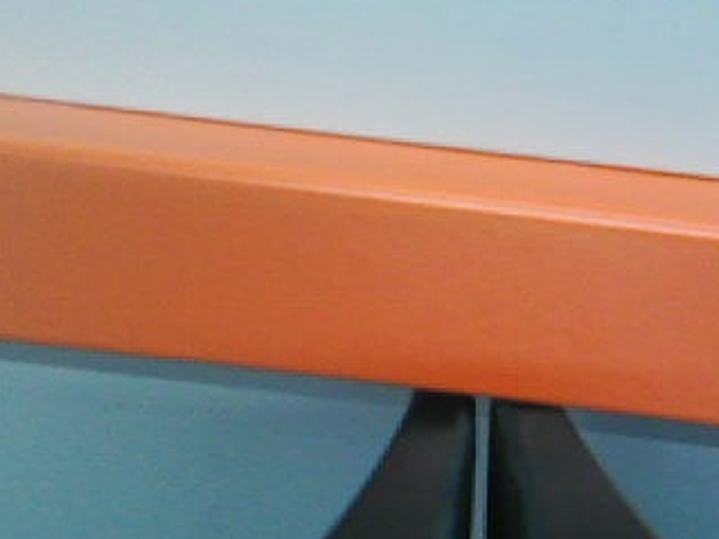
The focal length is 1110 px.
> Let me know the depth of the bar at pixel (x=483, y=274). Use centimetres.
About 11.0 cm
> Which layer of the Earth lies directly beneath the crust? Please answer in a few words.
The mantle
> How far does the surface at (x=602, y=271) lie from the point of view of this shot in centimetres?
About 10.9 cm
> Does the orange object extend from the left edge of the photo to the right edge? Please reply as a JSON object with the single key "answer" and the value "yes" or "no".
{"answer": "yes"}
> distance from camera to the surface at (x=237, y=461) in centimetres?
About 14.3 cm
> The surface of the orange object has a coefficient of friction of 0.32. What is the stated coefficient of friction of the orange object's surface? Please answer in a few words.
0.32
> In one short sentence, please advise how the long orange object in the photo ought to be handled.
Approach it slowly and grip it gently so as not to scratch its smooth surface.
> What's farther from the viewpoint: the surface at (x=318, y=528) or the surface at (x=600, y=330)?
The surface at (x=318, y=528)
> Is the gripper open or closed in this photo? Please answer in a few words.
Nearly closed, with a narrow gap
